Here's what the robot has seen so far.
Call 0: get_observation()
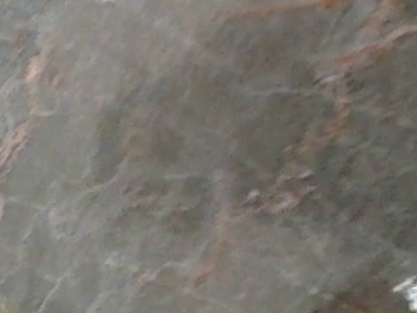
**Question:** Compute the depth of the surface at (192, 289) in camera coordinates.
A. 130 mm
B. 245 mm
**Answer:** A. 130 mm

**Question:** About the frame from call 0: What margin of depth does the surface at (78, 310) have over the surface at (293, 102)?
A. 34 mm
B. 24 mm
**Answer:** B. 24 mm

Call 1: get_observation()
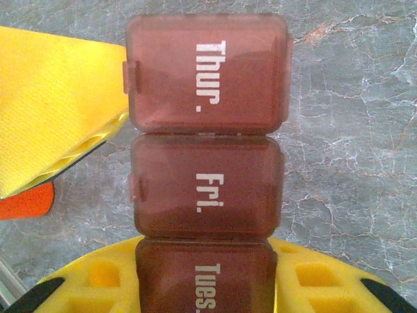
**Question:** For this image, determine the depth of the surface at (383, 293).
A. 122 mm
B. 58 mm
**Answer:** B. 58 mm

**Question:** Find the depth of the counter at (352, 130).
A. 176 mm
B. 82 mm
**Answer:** A. 176 mm

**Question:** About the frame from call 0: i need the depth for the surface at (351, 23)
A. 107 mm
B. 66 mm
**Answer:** A. 107 mm

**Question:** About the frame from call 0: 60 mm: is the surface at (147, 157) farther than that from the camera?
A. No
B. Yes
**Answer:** B. Yes

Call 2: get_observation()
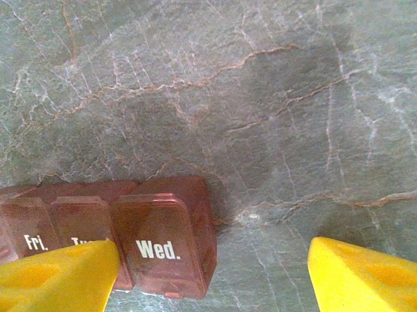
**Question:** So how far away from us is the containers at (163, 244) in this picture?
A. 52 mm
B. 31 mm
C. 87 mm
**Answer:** C. 87 mm

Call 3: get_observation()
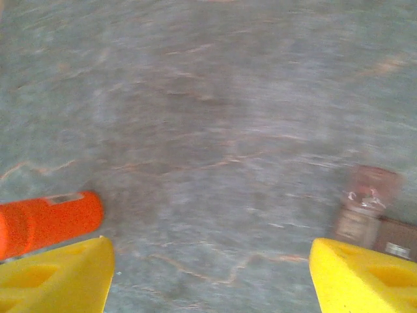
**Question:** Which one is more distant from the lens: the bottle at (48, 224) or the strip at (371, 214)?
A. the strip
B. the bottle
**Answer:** B. the bottle

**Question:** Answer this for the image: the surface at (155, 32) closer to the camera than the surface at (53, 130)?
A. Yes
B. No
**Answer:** A. Yes

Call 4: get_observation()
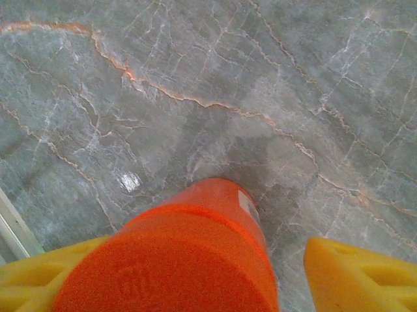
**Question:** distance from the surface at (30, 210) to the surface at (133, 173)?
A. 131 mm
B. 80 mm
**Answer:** B. 80 mm

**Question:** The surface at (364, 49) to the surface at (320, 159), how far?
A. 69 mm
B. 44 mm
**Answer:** A. 69 mm

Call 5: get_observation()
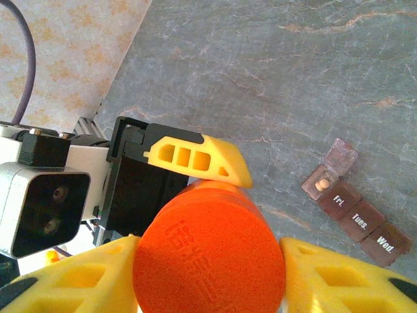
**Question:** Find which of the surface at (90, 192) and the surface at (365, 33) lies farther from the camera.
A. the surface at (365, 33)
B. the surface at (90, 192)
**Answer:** A. the surface at (365, 33)

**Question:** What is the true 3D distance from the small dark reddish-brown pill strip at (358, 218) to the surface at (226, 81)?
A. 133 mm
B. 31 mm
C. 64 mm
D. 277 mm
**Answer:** D. 277 mm

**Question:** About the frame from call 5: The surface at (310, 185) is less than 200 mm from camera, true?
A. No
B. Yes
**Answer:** A. No

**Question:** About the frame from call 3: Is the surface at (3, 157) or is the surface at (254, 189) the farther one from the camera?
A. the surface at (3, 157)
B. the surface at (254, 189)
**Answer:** A. the surface at (3, 157)

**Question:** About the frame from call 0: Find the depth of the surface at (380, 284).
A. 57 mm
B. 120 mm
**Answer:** B. 120 mm

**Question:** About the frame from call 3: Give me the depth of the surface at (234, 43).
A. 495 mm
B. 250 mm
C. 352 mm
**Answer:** B. 250 mm

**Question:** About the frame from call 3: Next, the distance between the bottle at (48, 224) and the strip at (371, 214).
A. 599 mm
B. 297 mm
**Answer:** B. 297 mm

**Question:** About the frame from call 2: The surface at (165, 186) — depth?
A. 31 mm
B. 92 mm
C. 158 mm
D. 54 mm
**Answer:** B. 92 mm

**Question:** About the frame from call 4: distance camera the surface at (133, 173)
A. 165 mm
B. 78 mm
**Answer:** A. 165 mm

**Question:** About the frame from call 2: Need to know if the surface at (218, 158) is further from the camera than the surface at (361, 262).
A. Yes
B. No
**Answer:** A. Yes

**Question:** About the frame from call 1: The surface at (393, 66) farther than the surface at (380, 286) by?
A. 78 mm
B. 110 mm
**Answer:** B. 110 mm

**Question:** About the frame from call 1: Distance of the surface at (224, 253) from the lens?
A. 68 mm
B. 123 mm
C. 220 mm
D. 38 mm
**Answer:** A. 68 mm

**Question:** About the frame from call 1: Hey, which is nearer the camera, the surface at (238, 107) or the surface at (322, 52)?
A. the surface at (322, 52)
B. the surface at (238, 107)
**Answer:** B. the surface at (238, 107)

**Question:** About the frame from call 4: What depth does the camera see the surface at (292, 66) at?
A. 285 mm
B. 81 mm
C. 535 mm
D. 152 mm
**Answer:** D. 152 mm

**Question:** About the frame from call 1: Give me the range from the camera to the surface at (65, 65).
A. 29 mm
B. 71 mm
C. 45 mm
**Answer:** B. 71 mm

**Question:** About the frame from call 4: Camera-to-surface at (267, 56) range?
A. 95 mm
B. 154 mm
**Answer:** B. 154 mm

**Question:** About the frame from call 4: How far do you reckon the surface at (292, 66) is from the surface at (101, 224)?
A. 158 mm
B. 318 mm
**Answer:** A. 158 mm

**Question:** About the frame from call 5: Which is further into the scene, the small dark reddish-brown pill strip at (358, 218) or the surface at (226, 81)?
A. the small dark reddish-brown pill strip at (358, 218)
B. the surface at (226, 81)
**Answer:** B. the surface at (226, 81)

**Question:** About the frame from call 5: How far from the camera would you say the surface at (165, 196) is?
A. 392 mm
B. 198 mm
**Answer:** B. 198 mm

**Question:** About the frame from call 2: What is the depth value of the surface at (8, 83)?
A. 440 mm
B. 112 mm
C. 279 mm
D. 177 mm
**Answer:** B. 112 mm

